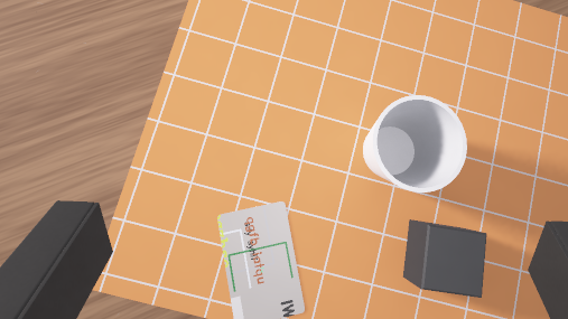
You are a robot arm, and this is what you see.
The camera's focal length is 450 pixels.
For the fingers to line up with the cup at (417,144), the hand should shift 7.5 centimeters to the right.
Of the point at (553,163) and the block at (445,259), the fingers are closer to the block at (445,259).
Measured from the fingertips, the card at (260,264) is 25.7 centimeters away.
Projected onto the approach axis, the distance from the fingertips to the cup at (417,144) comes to 22.5 centimeters.
